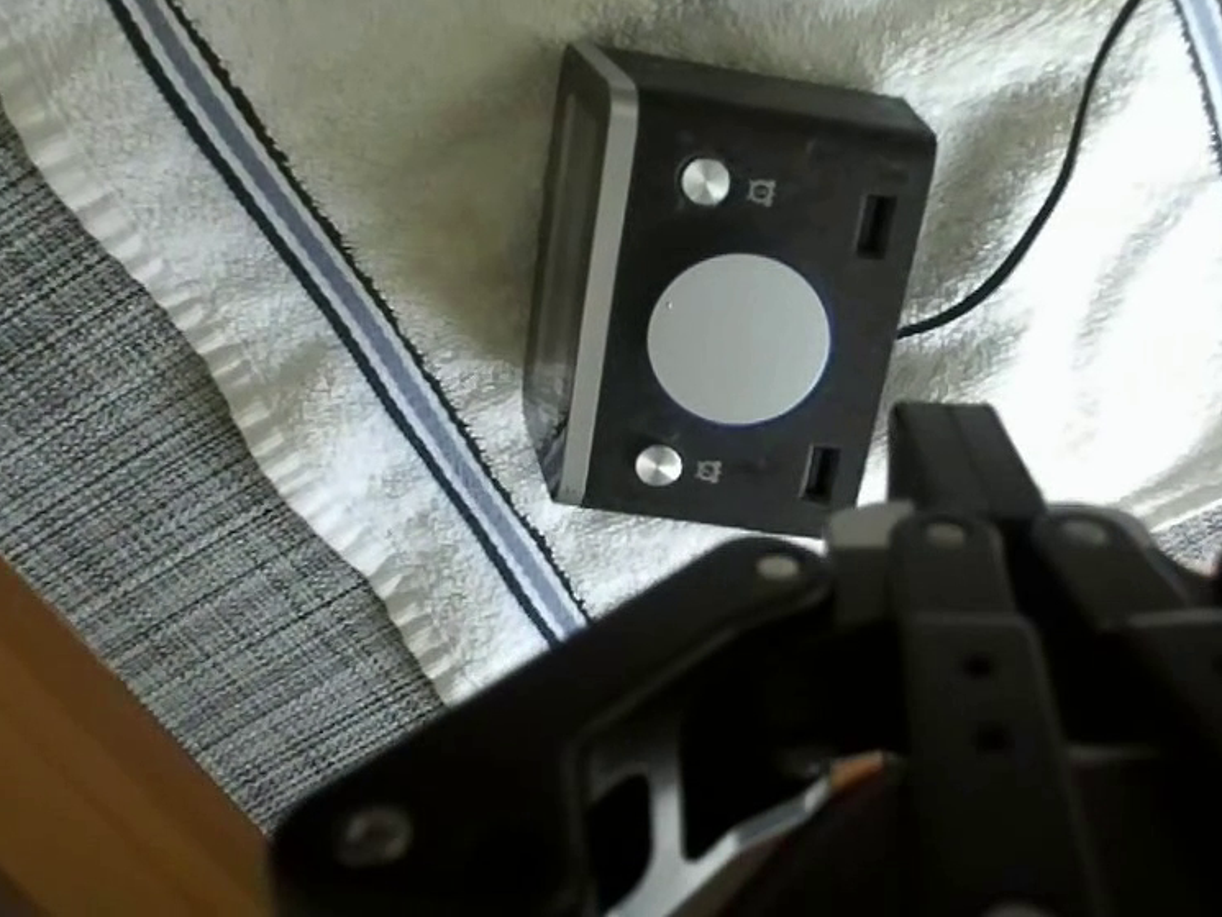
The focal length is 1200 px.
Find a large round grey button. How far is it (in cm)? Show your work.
Position in the image: (737, 332)
Opposite edges: (648, 339), (829, 339)
Size in the image = 829 - 648 = 181 px
Physical size ≈ 3.8 cm
Distance from the camera = focal length · physical size / size in the image = 1200 · 3.8 / 181 = 25.2 cm
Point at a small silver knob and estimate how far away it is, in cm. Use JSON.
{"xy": [656, 463], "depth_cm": 26.5}
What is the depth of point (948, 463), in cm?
14.6
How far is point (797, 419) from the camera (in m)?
0.263
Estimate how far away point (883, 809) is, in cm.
9.0
